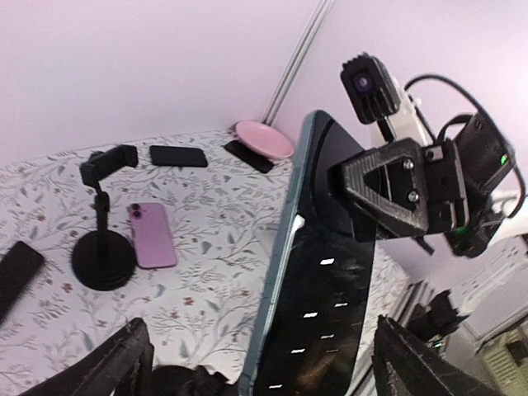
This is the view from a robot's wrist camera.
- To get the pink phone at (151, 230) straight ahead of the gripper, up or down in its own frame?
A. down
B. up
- A.
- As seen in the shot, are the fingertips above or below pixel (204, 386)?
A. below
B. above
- B.
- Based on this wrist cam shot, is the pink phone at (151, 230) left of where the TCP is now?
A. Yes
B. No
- A.
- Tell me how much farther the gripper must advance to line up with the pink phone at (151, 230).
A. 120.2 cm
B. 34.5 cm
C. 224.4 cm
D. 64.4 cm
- B.
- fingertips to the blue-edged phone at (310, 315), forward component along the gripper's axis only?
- 1.6 cm.
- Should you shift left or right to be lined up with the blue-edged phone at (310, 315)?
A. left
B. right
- B.
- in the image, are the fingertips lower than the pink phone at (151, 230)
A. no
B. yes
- B.
